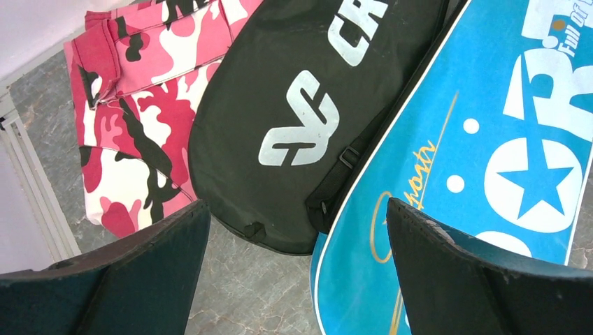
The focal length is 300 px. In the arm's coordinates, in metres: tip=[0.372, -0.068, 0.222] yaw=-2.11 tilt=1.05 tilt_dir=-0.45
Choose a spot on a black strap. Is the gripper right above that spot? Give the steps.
Black strap: at (319, 202)
Going straight down, the gripper lands at: (325, 211)
Offset right in the image: about -0.006 m
Offset up in the image: about 0.009 m
Image right, in the arm's axes = (cos(yaw), sin(yaw)) = (cos(-2.11), sin(-2.11)) = (-0.513, -0.858)
Image up, in the arm's axes = (-sin(yaw), cos(yaw)) = (0.858, -0.513)
Move = offset right * image right + offset up * image up = -0.006 * (-0.513, -0.858) + 0.009 * (0.858, -0.513) = (0.011, 0.001) m
New position = tip + move = (0.372, -0.068) + (0.011, 0.001) = (0.383, -0.067) m
Distance to move = sqrt(0.011^2 + 0.001^2) = 0.011 m
Lined up (within 0.02 m)? 0.011 < 0.02, so yes
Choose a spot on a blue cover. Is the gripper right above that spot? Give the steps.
Blue cover: at (480, 156)
Going straight down, the gripper lands at: (325, 211)
Offset right in the image: about 0.157 m
Offset up in the image: about 0.052 m
Image right, in the arm's axes = (cos(yaw), sin(yaw)) = (cos(-2.11), sin(-2.11)) = (-0.513, -0.858)
Image up, in the arm's axes = (-sin(yaw), cos(yaw)) = (0.858, -0.513)
Move = offset right * image right + offset up * image up = 0.157 * (-0.513, -0.858) + 0.052 * (0.858, -0.513) = (-0.036, -0.161) m
New position = tip + move = (0.372, -0.068) + (-0.036, -0.161) = (0.336, -0.229) m
Distance to move = sqrt((-0.036)^2 + (-0.161)^2) = 0.165 m
Lined up (within 0.02 m)? 0.165 >= 0.02, so no
